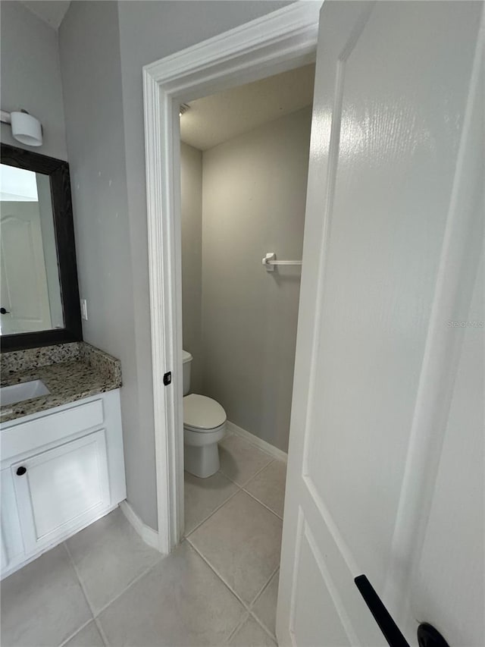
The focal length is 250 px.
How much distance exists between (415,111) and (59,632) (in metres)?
1.91

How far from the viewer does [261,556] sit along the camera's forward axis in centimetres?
130

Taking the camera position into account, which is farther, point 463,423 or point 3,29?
point 3,29

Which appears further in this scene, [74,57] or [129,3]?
[74,57]

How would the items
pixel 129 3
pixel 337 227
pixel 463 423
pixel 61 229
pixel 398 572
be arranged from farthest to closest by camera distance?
pixel 61 229, pixel 129 3, pixel 337 227, pixel 398 572, pixel 463 423

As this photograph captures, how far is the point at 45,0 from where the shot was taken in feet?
3.83

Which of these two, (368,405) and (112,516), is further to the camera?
(112,516)

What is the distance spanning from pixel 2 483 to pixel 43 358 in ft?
2.12

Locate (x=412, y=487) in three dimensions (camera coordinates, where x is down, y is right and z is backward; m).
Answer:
(0.24, 0.25, -0.38)

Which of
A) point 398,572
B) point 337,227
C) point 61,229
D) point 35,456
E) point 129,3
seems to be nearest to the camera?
point 398,572

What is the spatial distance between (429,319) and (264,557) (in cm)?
154

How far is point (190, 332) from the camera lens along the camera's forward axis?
7.59 feet

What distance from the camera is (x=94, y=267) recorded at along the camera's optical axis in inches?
53.9

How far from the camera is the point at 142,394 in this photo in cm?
120

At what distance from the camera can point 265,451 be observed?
2.07 metres

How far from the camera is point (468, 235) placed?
30 cm

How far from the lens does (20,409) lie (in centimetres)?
106

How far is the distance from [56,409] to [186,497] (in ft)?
3.27

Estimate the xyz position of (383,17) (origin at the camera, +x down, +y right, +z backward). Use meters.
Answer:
(-0.51, 0.23, -0.42)

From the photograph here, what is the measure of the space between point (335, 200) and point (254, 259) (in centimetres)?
138

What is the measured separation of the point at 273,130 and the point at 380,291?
1756mm

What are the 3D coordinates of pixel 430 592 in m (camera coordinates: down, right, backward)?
(0.36, 0.25, -0.34)

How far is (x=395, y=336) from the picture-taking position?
0.40 metres
